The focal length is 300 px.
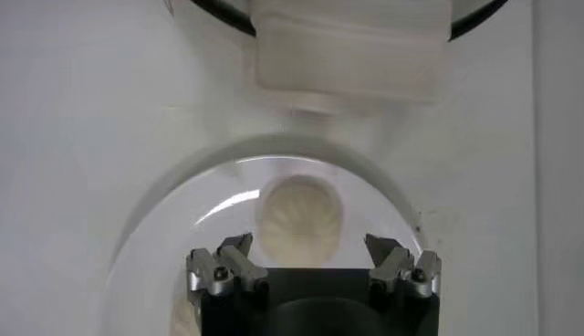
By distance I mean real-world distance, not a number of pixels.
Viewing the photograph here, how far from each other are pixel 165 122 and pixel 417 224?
27.2cm

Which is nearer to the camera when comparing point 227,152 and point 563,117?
point 227,152

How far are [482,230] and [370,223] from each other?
0.13m

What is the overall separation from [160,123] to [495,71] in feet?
1.18

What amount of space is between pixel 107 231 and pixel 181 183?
78 mm

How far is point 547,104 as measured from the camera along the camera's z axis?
0.34 m

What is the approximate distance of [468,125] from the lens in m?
0.32

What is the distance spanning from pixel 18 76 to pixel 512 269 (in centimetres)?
52.9

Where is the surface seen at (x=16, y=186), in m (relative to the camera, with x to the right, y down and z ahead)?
(-0.249, 0.016, 0.265)

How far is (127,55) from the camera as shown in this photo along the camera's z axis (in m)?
0.28

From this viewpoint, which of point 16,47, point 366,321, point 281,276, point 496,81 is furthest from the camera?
point 496,81

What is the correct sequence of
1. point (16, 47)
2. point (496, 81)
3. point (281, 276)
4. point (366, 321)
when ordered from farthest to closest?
point (496, 81) → point (16, 47) → point (281, 276) → point (366, 321)

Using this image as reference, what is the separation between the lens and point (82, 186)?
0.889 feet

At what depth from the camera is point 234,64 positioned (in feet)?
0.96

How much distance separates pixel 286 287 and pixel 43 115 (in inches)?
10.87

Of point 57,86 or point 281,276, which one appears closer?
point 281,276

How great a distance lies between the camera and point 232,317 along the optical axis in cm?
13.4

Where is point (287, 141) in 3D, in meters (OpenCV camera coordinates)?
(-0.007, -0.027, 0.296)

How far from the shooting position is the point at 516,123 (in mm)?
332

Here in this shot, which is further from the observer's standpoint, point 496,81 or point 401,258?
point 496,81

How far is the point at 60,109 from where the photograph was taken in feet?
0.89

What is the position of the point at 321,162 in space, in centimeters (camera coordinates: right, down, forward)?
(2.5, -0.7, 28.9)

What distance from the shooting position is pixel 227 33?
0.962 feet
